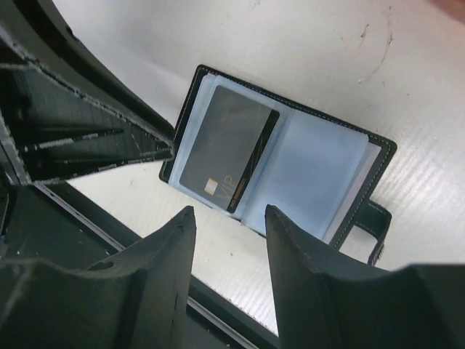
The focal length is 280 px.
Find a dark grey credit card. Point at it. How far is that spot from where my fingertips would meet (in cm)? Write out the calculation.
Where the fingertips would meet: at (230, 211), depth: about 14.9 cm
Dark grey credit card: at (237, 125), depth: about 21.0 cm
Forward = object depth - fingertip depth = 21.0 - 14.9 = 6.1 cm
Right of the fingertips: about 0.5 cm
Down from the fingertips: about -5.7 cm
Straight-line distance = sqrt(forward^2 + right^2 + down^2) = sqrt(6.1^2 + 0.5^2 + (-5.7)^2) = 8.4 cm
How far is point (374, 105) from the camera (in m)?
0.19
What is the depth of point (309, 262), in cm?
7.7
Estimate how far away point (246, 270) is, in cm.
24.1
